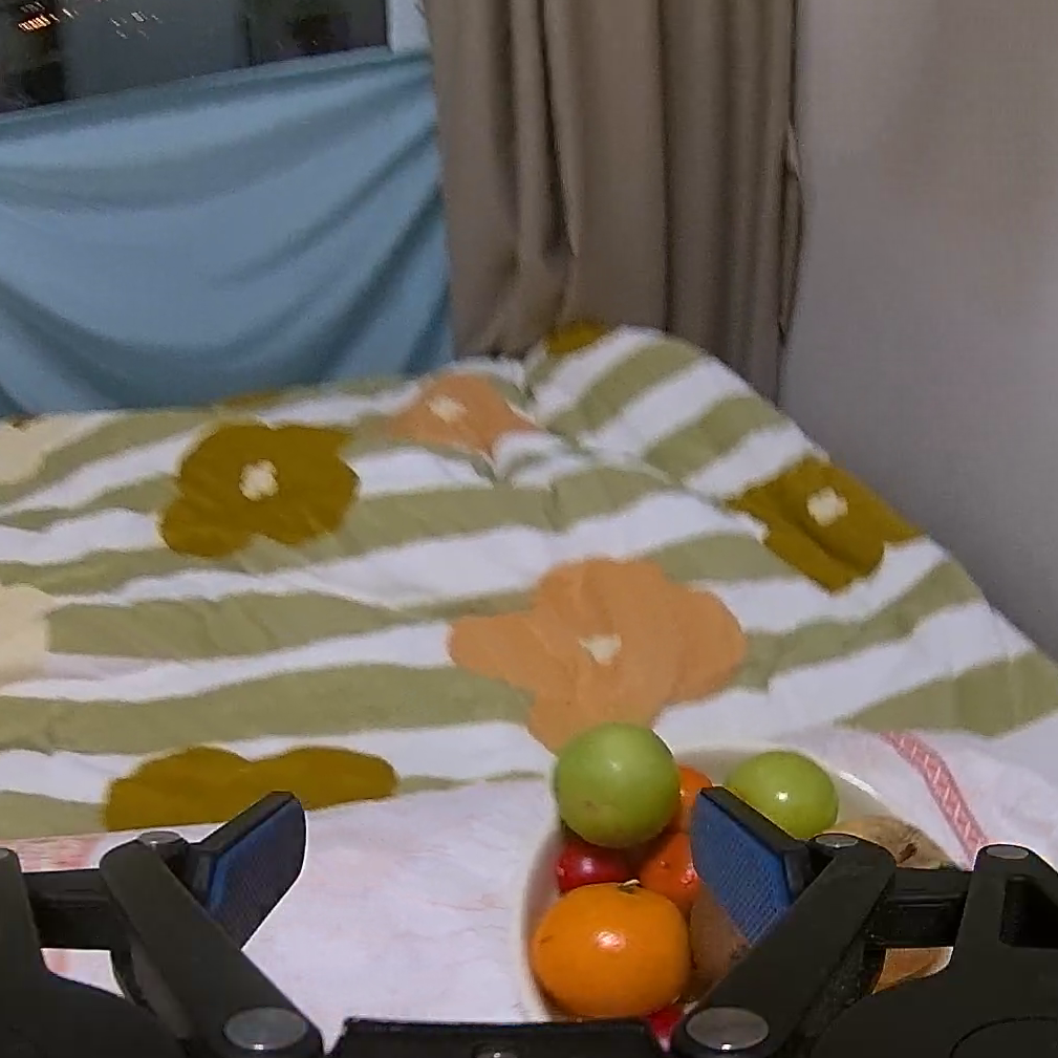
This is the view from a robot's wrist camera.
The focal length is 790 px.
In this picture, how far from the camera is the red fruit at x=583, y=861? Round it. Use a full sentence.

The red fruit at x=583, y=861 appears at a camera distance of 12 in.

Can you estimate how wide the green apple at x=618, y=776 actually is? Round it. Use a full sentence.

To grasp the green apple at x=618, y=776, the gripper must open about 2 in.

Can you tell how far the white bowl at x=711, y=767 is from the camera? Round it. Use a full sentence.

Seen from the camera, the white bowl at x=711, y=767 lies at a depth of 14 in.

